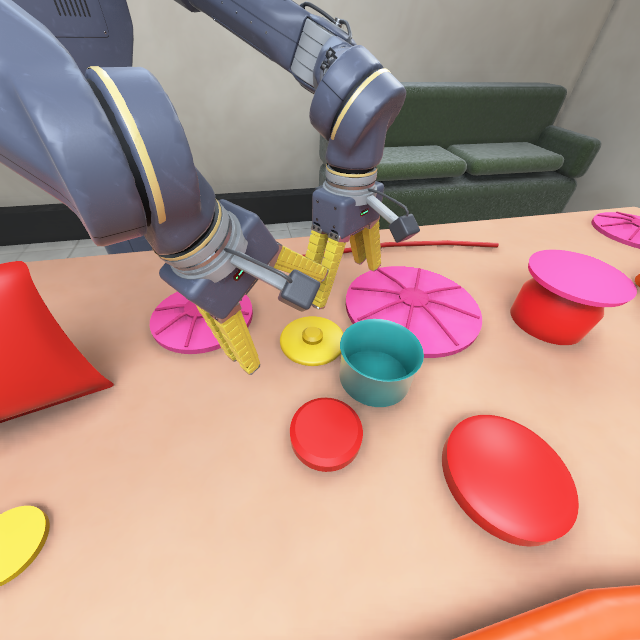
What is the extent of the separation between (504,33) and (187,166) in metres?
3.042

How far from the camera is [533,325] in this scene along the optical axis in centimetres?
55.7

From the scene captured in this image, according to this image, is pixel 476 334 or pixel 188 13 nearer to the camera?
pixel 476 334

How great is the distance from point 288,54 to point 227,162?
1931 millimetres

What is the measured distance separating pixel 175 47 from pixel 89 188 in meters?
2.371

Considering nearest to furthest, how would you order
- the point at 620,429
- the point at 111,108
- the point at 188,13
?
the point at 111,108 → the point at 620,429 → the point at 188,13

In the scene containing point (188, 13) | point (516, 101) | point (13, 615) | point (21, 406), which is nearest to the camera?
point (13, 615)

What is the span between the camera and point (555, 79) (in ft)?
7.952

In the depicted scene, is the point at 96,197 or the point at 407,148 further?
the point at 407,148

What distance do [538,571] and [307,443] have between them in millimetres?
270

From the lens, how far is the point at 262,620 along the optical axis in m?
0.287

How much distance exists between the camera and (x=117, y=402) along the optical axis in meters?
0.446

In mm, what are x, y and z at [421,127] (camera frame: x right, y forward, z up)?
(654, 2001, 1240)

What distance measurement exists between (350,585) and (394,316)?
0.388 meters

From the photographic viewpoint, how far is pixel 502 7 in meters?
2.043

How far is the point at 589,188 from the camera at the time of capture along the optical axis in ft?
8.170

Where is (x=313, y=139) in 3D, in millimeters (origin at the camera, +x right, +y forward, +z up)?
(-48, 2311, 1343)

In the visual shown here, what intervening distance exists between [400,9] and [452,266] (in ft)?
7.141

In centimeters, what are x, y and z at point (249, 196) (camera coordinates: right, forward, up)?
(-53.0, 233.4, 92.8)

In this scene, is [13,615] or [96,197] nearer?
[96,197]

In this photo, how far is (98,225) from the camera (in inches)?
6.53

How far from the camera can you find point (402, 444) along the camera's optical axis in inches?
16.23

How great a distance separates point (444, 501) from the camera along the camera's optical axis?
364 millimetres
